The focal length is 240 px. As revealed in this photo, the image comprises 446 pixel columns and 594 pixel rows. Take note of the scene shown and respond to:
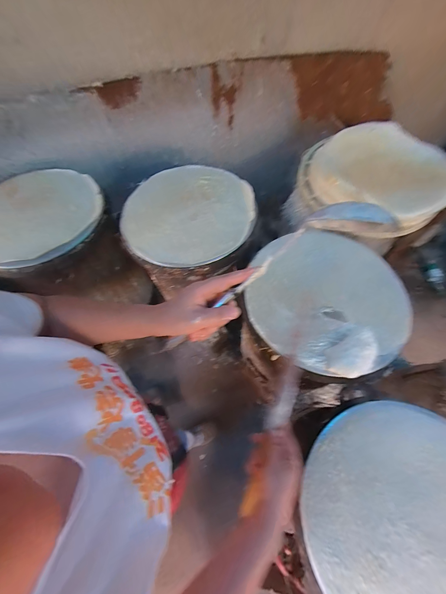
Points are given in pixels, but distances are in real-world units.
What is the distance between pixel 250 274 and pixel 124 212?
1.810 feet

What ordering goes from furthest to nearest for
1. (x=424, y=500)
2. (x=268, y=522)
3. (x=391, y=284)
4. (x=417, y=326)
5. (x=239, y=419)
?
1. (x=417, y=326)
2. (x=239, y=419)
3. (x=391, y=284)
4. (x=424, y=500)
5. (x=268, y=522)

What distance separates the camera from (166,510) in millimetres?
258

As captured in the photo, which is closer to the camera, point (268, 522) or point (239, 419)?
point (268, 522)

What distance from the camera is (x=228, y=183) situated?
0.71m

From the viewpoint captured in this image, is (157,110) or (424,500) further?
(157,110)

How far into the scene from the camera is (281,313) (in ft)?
1.77

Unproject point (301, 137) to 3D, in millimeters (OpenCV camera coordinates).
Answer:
(303, -620, 930)

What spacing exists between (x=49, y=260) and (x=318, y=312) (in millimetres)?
691

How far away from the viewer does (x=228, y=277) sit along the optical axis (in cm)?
29.5

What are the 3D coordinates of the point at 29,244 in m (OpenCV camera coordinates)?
(-0.547, -0.148, 0.677)

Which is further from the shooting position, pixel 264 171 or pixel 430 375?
pixel 264 171

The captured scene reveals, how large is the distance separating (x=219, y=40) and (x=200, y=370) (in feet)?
4.35

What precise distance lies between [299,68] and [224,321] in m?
0.91

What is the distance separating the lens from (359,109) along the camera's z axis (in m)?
0.83

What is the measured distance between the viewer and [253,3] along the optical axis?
2.084ft

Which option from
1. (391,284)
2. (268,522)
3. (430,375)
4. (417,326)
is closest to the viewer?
(268,522)

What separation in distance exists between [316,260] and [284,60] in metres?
0.65

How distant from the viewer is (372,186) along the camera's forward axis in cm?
66.5

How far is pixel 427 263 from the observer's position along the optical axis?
1.57 metres

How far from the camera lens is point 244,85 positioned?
79.5cm

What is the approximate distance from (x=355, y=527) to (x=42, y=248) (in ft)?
3.03

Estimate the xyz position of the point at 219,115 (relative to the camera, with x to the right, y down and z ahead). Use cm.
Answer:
(-1.4, -65.8, 87.0)
